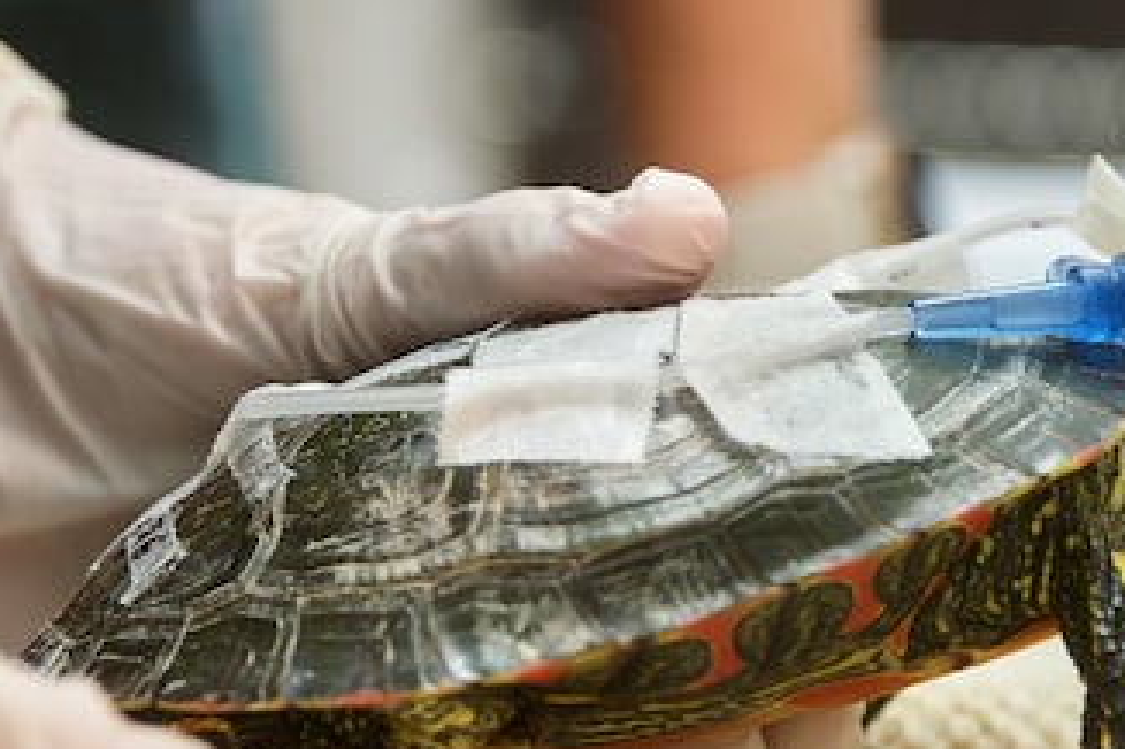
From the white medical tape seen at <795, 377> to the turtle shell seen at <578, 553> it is 0.039 m.
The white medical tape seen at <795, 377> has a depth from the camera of 0.502 m.
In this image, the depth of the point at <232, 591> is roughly 0.489 m.
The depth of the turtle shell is 0.487 m.
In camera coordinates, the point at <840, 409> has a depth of 0.499 m.
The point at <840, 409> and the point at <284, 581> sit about 0.076 m from each other.
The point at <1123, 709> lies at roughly 0.513 m from the camera.
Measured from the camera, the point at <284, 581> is 0.488 m away.
